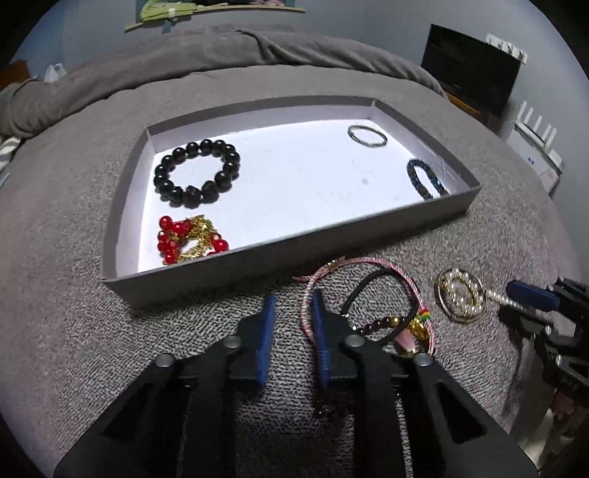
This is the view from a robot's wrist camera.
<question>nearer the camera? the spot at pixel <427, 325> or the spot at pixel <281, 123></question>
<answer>spot at pixel <427, 325></answer>
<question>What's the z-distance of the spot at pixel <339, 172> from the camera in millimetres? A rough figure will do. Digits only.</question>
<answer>191</answer>
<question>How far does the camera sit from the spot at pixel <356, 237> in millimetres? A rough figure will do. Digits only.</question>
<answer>126</answer>
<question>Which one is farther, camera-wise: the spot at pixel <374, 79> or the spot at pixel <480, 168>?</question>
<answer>spot at pixel <374, 79></answer>
